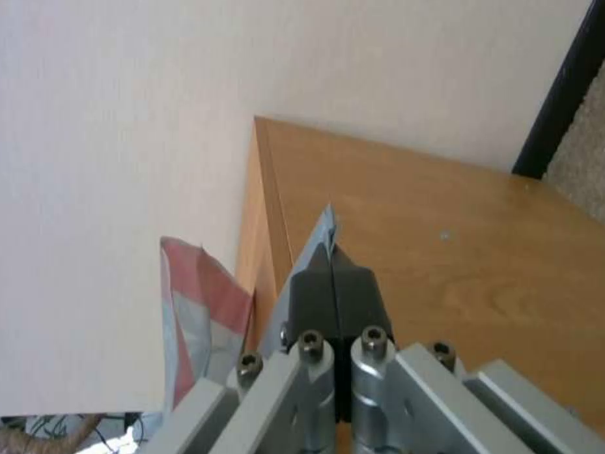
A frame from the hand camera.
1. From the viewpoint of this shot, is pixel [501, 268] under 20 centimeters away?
nope
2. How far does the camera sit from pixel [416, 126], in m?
That's 0.419 meters.
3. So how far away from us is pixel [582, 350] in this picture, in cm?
21.0 centimeters, roughly.
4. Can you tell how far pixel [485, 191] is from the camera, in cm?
Around 38.4 centimeters.
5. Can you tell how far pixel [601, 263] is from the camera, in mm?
Maybe 317 millimeters.
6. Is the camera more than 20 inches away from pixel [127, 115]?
nope
